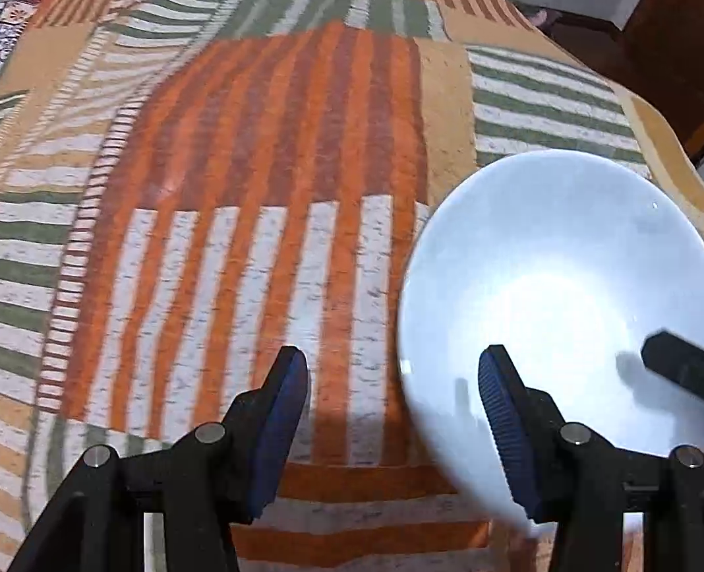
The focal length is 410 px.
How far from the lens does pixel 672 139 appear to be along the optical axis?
0.814ft

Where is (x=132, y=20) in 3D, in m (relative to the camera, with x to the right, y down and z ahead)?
(-0.214, -0.236, 0.275)

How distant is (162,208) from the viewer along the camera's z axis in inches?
7.34

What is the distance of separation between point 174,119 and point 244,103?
0.04m

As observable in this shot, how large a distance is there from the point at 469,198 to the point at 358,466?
0.10 metres

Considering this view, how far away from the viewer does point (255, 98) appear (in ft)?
0.68

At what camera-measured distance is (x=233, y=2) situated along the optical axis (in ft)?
1.04

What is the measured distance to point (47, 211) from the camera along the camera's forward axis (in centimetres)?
18.4

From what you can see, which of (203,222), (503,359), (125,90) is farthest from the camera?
(125,90)

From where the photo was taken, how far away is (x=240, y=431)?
81 millimetres

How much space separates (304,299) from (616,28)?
238.0cm

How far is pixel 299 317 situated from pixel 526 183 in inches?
3.89

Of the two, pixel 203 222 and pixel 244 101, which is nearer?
pixel 203 222

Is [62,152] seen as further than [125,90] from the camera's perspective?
No

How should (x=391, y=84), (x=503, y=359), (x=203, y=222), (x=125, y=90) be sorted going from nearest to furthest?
(x=503, y=359)
(x=203, y=222)
(x=391, y=84)
(x=125, y=90)

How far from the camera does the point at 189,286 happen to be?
0.17 metres

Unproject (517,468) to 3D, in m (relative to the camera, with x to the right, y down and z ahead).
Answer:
(0.035, 0.041, 0.077)

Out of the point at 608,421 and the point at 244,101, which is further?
the point at 244,101

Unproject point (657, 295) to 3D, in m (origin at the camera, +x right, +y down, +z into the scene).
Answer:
(0.132, 0.007, 0.140)

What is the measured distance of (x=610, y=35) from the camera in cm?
154.2

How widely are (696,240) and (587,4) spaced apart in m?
2.13

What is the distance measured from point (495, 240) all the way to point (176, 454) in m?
0.12

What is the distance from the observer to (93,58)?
25.6 cm
